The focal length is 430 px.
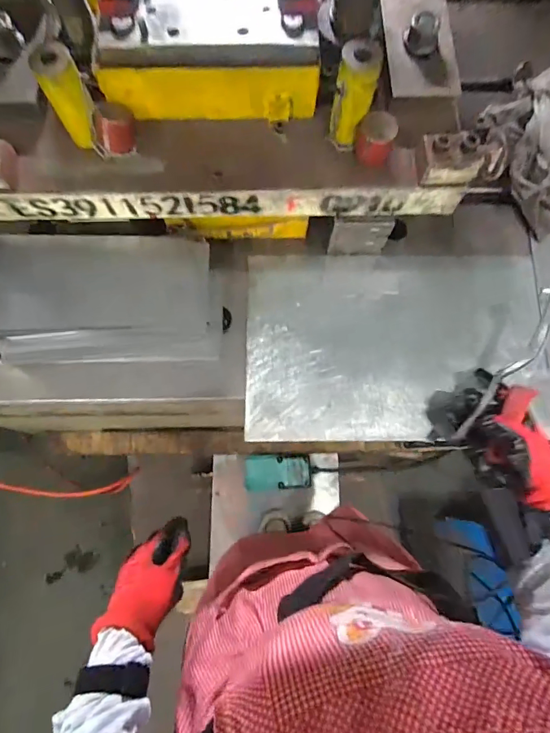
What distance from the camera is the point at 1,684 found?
140.6 cm

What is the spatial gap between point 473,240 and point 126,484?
4.040ft

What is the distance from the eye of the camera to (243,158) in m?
0.52

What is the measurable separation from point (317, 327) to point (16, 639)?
1.61 meters

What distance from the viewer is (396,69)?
1.653 feet

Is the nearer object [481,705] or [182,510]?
[481,705]

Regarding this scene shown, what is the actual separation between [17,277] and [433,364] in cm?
54.5

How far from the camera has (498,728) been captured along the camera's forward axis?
0.18m

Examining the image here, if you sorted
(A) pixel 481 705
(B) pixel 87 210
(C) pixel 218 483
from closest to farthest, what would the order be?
1. (A) pixel 481 705
2. (B) pixel 87 210
3. (C) pixel 218 483

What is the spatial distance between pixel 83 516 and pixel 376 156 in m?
1.54

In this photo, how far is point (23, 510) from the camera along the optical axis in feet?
4.94

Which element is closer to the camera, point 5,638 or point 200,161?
point 200,161

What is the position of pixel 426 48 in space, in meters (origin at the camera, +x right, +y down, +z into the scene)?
(0.177, -0.373, 0.499)

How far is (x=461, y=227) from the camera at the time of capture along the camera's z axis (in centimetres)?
62.2

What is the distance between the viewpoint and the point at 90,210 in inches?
20.23

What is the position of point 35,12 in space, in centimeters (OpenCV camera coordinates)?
(-28.6, -42.2, 50.8)

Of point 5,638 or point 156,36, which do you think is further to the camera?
point 5,638

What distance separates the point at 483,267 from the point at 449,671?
541 millimetres

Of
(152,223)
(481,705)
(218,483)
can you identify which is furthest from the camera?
(218,483)

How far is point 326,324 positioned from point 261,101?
0.28 metres

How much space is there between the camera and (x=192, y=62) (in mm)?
449

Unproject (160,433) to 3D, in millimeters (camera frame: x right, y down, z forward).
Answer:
(-353, 205, 1307)

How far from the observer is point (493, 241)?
2.021 ft
